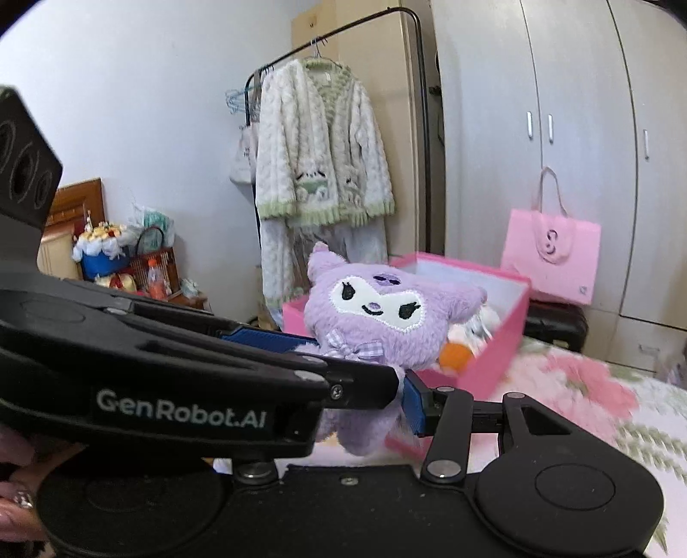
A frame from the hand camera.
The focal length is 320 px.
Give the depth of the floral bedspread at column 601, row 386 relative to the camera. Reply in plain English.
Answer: Close to 32.6 cm.
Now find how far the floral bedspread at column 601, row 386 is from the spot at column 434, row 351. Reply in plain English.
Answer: It's about 37.1 cm.
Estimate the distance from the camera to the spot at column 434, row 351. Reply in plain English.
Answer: Approximately 14.2 cm.
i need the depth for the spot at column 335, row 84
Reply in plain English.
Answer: Estimated at 100.3 cm.
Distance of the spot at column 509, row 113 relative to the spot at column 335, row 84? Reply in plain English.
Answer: Around 63.9 cm.
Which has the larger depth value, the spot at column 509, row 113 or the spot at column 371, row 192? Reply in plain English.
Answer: The spot at column 371, row 192 is deeper.
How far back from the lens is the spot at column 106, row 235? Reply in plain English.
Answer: 92.4 cm, roughly.
